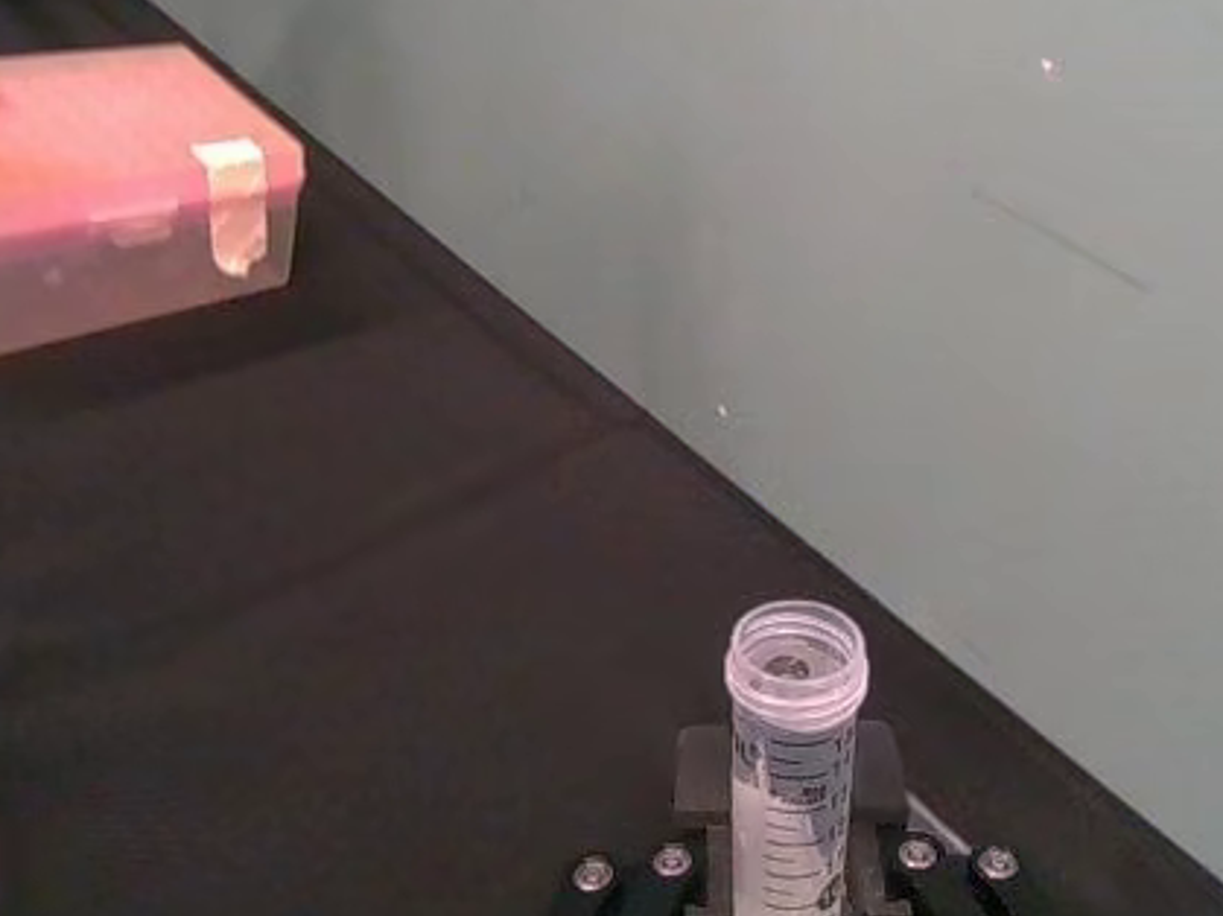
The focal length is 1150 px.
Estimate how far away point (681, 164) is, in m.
0.860
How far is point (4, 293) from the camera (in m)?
0.330
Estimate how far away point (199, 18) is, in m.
1.262
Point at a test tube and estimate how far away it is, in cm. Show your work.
Pixel: (795, 777)
Edge pixels: (731, 797), (850, 797)
Size in pixels = 850 - 731 = 119 px
Physical size ≈ 1.5 cm
Distance from the camera = focal length · physical size / size in pixels = 1150 · 1.5 / 119 = 14.5 cm
